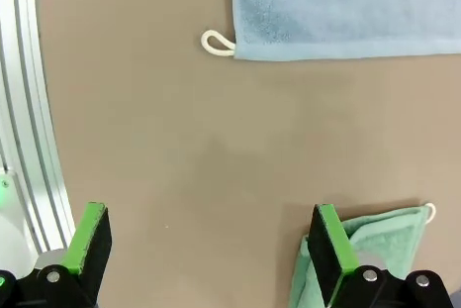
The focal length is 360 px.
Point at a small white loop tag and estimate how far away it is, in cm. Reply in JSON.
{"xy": [212, 34], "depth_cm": 30.9}
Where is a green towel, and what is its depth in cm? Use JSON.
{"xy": [390, 235], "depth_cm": 38.2}
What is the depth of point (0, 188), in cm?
44.1
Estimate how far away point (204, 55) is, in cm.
31.6
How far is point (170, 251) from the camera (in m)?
0.36
